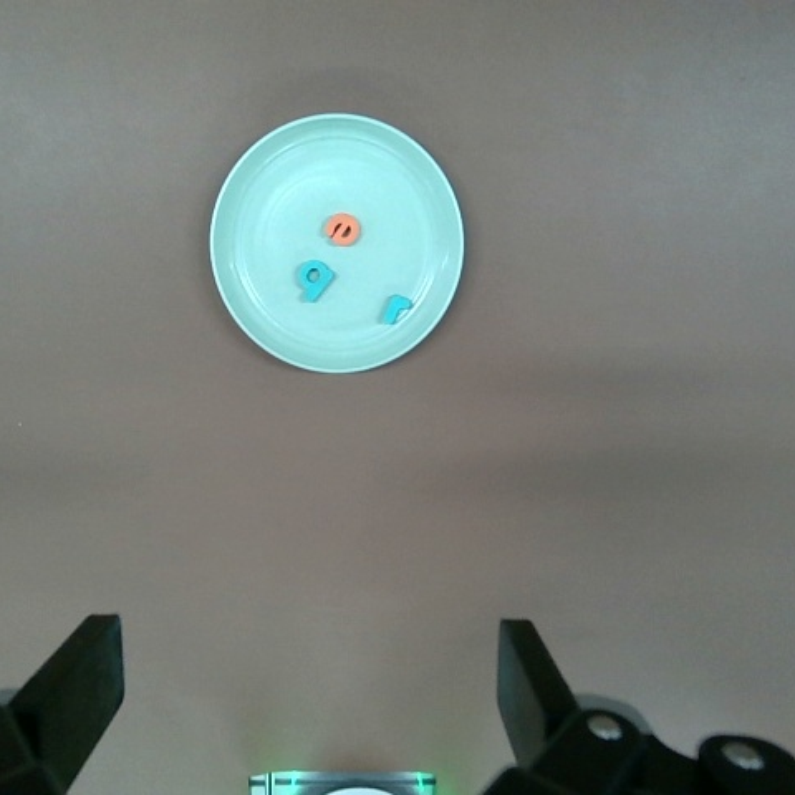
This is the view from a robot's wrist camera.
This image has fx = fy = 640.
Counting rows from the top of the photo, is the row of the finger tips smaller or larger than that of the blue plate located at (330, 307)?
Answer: larger
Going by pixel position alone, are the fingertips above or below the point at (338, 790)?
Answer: above
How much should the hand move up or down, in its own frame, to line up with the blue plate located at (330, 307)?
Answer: 3.7 in up
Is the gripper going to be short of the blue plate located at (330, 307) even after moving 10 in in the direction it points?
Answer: yes
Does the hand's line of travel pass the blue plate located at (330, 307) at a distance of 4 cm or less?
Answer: no
